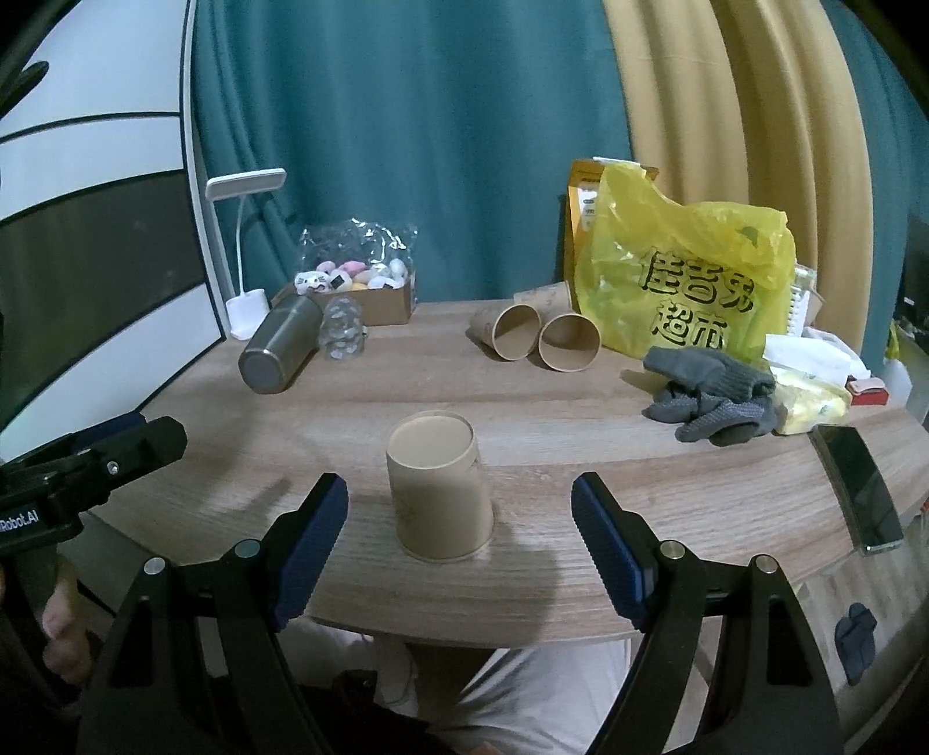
**Question:** When you look at this picture and think about how far things are from the camera, which would you say is nearer, the yellow plastic bag seen at 662,273 or the brown paper cup seen at 440,491?
**Answer:** brown paper cup

**Question:** What's the actual width across the brown paper cup seen at 440,491, in inches?
**Answer:** 2.2

